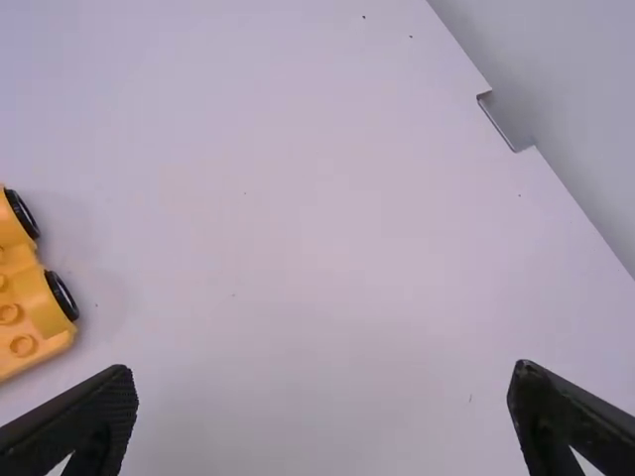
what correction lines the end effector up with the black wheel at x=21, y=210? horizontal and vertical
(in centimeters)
14.8 centimetres left, 0.4 centimetres up
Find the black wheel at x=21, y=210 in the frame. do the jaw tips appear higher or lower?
lower
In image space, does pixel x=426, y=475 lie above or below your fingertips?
below
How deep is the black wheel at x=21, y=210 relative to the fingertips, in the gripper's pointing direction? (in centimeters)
10.6 centimetres
